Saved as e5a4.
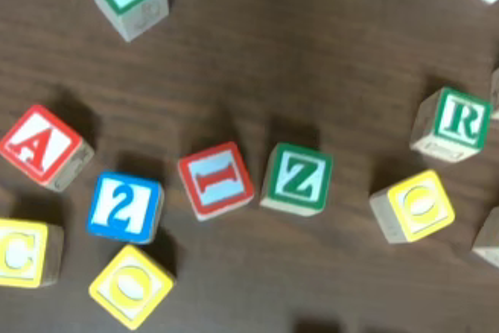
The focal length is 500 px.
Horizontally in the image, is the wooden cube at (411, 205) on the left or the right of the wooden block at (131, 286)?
right
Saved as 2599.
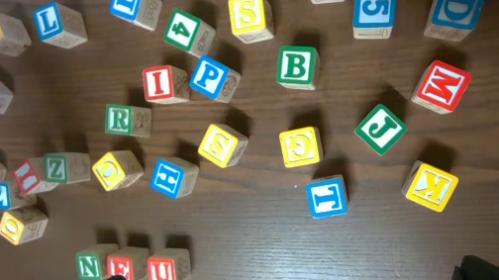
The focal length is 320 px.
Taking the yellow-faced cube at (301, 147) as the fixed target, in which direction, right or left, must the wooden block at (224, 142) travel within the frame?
right
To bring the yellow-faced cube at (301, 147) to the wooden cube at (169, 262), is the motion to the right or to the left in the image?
left
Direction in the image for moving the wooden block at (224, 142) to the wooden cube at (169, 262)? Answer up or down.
down
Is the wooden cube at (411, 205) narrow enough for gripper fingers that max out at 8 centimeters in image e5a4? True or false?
true
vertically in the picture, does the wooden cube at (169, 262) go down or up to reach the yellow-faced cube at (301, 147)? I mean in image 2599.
up
